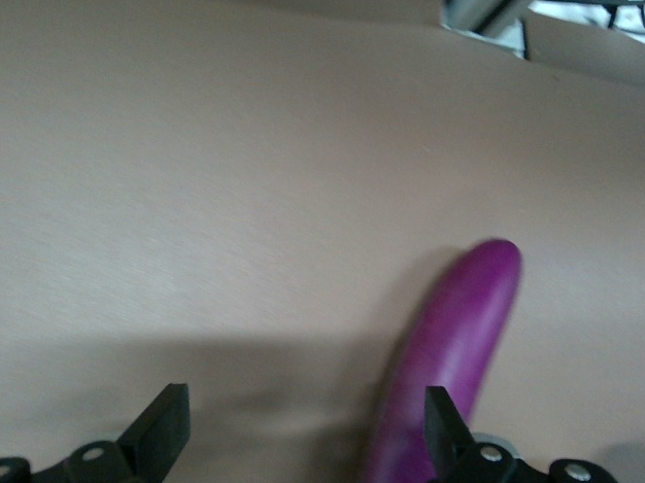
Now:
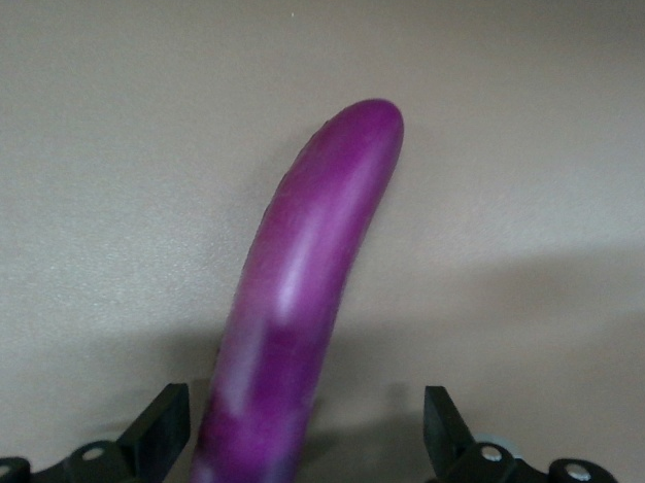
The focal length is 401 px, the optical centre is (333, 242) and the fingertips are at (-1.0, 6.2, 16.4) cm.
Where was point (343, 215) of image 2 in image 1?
[483, 331]
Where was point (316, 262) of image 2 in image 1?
[465, 362]
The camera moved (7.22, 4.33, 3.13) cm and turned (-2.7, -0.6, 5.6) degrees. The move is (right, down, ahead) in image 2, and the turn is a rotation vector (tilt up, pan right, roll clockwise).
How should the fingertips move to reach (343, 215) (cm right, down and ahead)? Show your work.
Same point in image 1: (483, 331)
Lens distortion: small
Corrected for the turn = (483, 331) rotated by (2.7, 0.6, -5.6) degrees = (494, 297)
Disparity in x = 494 - 343 = 151 px
Pixels from centre = 494 - 333 = 161 px
Depth = (focal length * move right - pixels from centre * move ahead) / disparity = (401 * 7.22 - 161 * 3.13) / 151 = (2895.22 - 503.93) / 151 = 2391.29 / 151 = 15.8 cm
Right of the camera = (x - centre x) * depth / focal length = (343 - 333) * 15.8 / 401 = 0.4 cm
Down from the camera = (y - centre y) * depth / focal length = (215 - 242) * 15.8 / 401 = -1.1 cm
Offset = (right, down, depth) - fingertips = (0.4, -1.1, 15.8) - (-1.0, 6.2, 16.4) = (1.4, -7.3, -0.6) cm
Would closing now pinch that exact spot? no
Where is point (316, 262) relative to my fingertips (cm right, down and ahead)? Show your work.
Same point in image 1: (465, 362)
Lens distortion: small
Corrected for the turn = (465, 362) rotated by (2.7, 0.6, -5.6) degrees = (478, 329)
Disparity in x = 478 - 316 = 162 px
Pixels from centre = 478 - 333 = 145 px
Depth = (focal length * move right - pixels from centre * move ahead) / disparity = (401 * 7.22 - 145 * 3.13) / 162 = (2895.22 - 453.85) / 162 = 2441.37 / 162 = 15.1 cm
Right of the camera = (x - centre x) * depth / focal length = (316 - 333) * 15.1 / 401 = -0.6 cm
Down from the camera = (y - centre y) * depth / focal length = (262 - 242) * 15.1 / 401 = 0.8 cm
Offset = (right, down, depth) - fingertips = (-0.6, 0.8, 15.1) - (-1.0, 6.2, 16.4) = (0.4, -5.4, -1.3) cm
Would closing now pinch that exact spot? no
